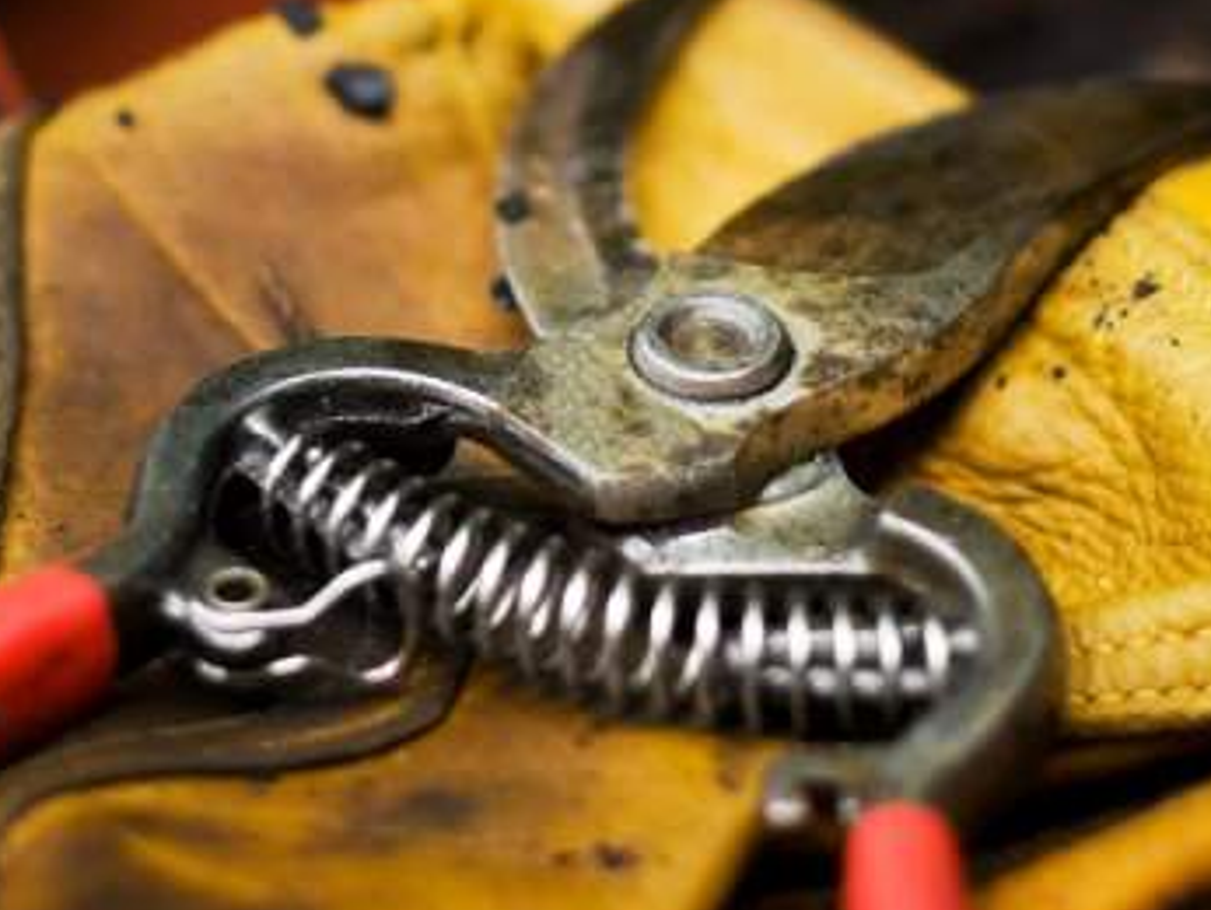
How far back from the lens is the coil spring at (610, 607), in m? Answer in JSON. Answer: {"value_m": 0.300}
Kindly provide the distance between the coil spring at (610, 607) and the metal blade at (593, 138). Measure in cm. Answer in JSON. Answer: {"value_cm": 5.4}
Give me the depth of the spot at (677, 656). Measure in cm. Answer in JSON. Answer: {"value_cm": 30.0}
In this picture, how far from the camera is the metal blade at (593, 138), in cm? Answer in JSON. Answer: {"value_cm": 34.3}
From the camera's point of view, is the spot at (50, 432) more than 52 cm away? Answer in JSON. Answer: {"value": false}
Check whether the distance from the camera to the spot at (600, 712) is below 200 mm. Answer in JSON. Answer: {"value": false}
